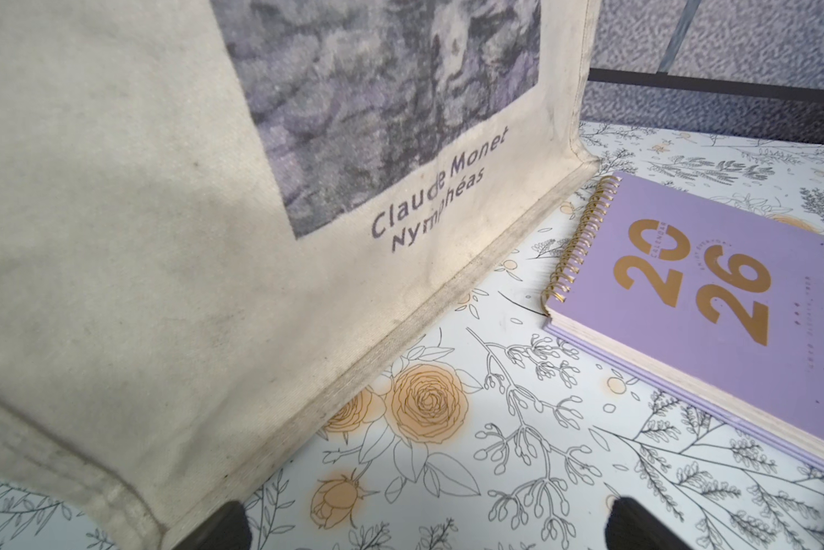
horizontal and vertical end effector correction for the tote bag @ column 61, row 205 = 7.8 centimeters to the left, 7.0 centimeters up
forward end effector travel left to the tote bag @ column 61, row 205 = 1.8 centimeters
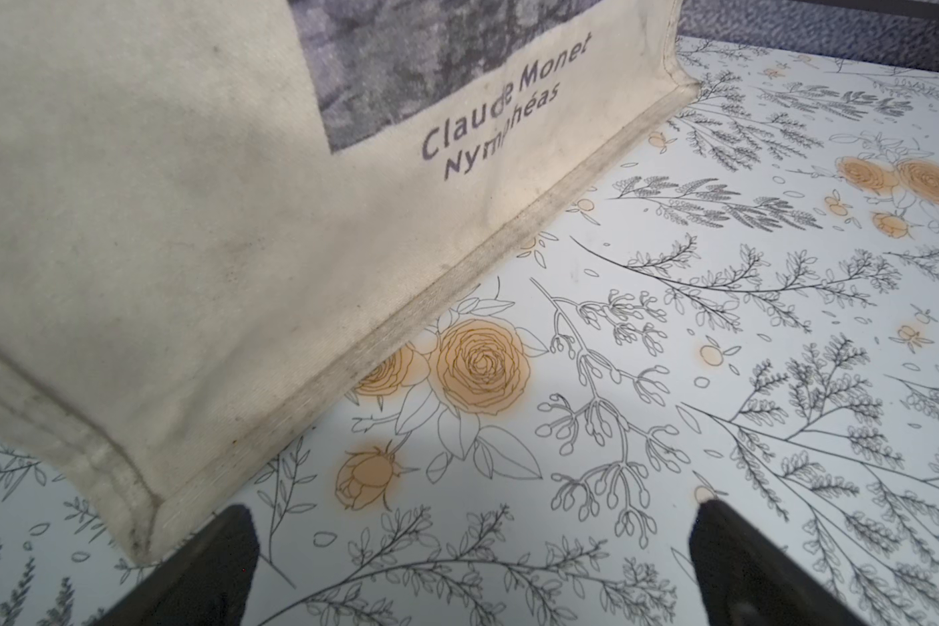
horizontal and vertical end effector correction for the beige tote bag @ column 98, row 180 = 7.4 centimeters to the left, 6.2 centimeters up
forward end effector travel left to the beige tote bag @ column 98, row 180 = 2.5 centimeters
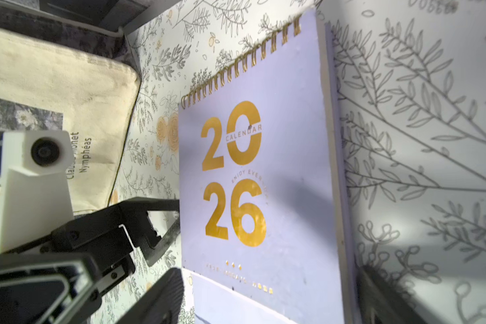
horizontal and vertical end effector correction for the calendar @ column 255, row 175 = 0.7 centimeters to the left, 2.1 centimeters up
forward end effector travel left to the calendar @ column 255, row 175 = 4.5 centimeters
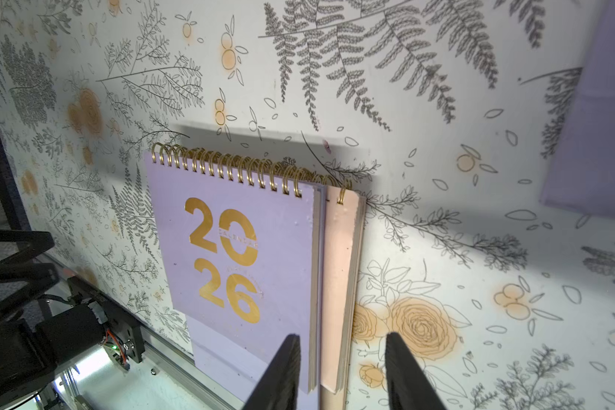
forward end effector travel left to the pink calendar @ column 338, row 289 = 4.9 centimeters
